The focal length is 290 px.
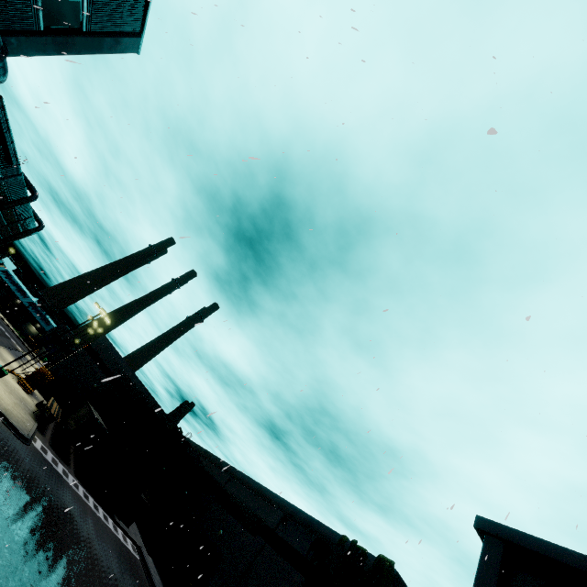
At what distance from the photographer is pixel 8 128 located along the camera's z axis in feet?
115

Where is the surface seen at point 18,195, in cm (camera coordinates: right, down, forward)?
(-4492, -1598, 4800)

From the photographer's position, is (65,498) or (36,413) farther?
(36,413)

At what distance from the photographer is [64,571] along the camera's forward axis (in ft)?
45.9

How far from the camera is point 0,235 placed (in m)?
55.9

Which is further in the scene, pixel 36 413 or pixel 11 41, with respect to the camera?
pixel 36 413

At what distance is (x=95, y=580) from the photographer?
16203 mm

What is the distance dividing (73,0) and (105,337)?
47.3 m

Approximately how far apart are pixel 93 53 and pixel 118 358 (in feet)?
152

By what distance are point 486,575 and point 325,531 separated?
431 inches

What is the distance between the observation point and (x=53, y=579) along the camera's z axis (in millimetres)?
12758

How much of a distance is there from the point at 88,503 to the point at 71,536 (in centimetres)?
984

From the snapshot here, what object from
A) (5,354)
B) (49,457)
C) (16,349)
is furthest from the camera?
(16,349)

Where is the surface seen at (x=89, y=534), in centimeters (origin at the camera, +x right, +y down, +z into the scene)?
(-1417, 1671, 2038)

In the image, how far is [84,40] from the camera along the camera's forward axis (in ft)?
40.7

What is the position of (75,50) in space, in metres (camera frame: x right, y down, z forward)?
(-9.33, -10.39, 12.57)

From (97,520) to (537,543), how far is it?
101ft

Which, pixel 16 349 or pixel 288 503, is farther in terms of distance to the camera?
pixel 16 349

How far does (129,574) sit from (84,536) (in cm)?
546

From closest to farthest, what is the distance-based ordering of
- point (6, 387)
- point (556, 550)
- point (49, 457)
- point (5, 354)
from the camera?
point (556, 550), point (49, 457), point (6, 387), point (5, 354)

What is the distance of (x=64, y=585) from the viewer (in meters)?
13.1

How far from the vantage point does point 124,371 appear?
161 ft

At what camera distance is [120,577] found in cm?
1966
